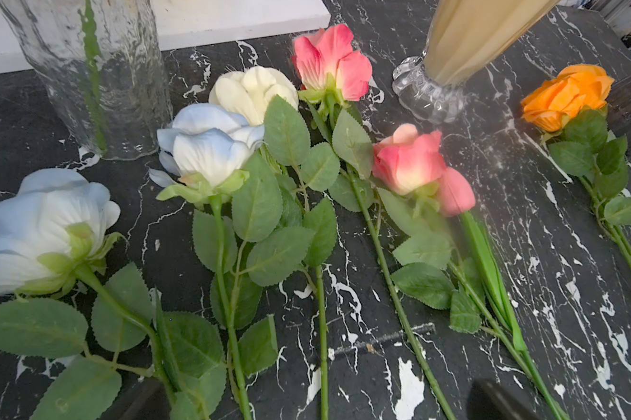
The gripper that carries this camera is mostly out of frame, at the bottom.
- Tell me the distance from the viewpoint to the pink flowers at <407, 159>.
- 27.6 cm
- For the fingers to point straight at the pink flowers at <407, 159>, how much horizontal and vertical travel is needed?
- 7.5 cm right and 0.4 cm up
